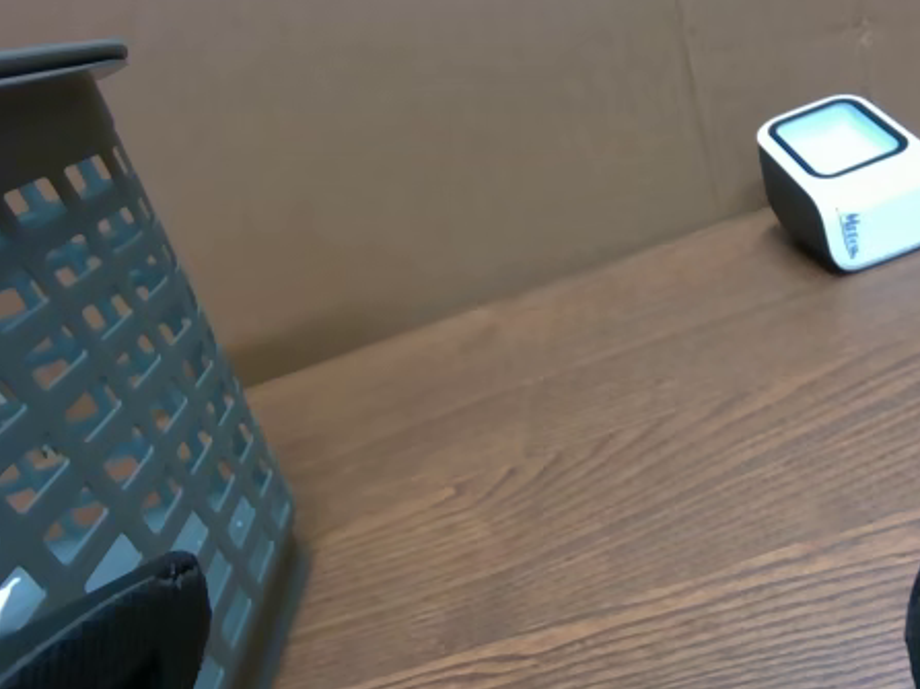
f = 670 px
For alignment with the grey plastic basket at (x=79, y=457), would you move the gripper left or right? I'd say left.
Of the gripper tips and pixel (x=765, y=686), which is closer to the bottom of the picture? Pixel (x=765, y=686) is closer to the bottom edge than the gripper tips.
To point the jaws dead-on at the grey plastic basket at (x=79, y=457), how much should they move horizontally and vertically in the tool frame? Move 15.8 cm left and 5.9 cm down.
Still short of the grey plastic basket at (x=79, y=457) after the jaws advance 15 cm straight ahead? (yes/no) no
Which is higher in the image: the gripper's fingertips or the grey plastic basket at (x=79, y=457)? The grey plastic basket at (x=79, y=457) is higher in the image.
